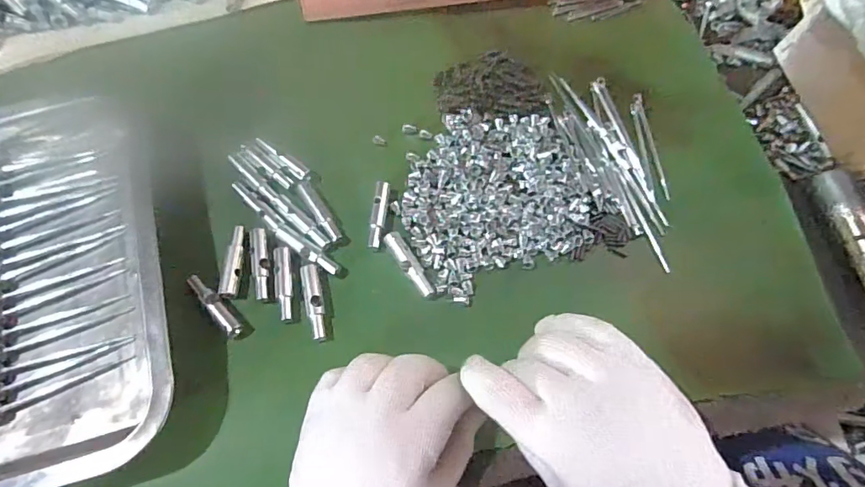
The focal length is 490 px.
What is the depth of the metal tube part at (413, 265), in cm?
33.2
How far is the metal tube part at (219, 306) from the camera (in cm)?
32.1
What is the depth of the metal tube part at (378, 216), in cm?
34.5
